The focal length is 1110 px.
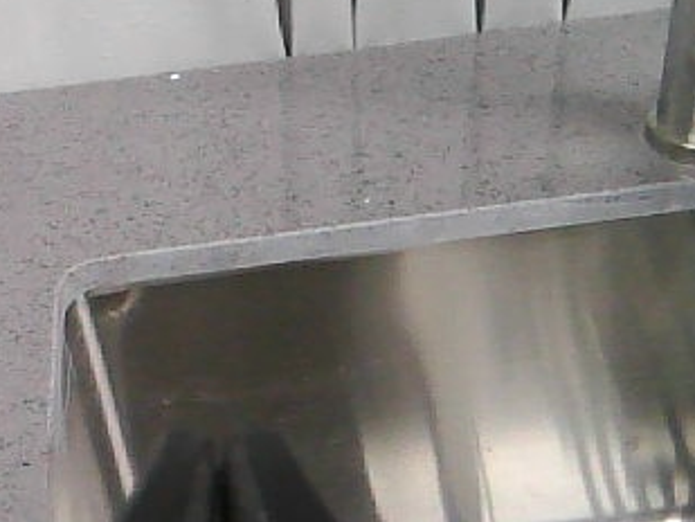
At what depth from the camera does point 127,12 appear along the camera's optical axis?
60.4cm

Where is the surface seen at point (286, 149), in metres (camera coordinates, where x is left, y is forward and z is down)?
(0.030, 0.545, -0.055)

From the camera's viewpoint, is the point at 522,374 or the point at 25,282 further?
the point at 522,374

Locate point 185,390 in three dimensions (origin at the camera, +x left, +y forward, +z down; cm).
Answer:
(7.1, 48.5, 5.7)

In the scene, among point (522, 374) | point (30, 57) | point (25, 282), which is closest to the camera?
point (25, 282)

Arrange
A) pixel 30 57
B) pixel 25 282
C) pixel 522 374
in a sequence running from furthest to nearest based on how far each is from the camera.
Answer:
pixel 30 57 → pixel 522 374 → pixel 25 282

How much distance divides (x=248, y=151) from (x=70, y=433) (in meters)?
0.195

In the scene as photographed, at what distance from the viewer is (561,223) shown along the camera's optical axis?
49.6 cm

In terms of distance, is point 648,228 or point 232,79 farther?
point 232,79

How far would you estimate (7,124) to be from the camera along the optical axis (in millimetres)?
575

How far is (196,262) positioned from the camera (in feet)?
1.543

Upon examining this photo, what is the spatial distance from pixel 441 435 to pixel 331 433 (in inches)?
2.19

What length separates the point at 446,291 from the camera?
0.494 meters

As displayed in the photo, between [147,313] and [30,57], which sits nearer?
[147,313]

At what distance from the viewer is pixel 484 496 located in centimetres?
56.9

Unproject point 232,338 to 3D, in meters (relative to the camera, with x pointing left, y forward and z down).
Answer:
(0.050, 0.479, 0.034)

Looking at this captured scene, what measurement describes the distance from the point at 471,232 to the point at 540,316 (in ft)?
0.185

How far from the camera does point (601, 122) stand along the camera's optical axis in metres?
0.554

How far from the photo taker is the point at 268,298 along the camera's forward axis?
0.477 meters

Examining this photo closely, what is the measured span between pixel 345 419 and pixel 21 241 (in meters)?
0.172

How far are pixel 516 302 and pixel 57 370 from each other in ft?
0.690

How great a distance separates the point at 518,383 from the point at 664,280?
3.19 inches

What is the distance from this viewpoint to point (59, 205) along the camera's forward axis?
1.668 ft
